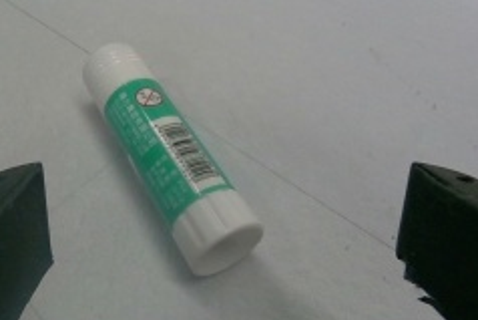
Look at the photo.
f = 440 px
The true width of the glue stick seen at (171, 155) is 2.4cm.
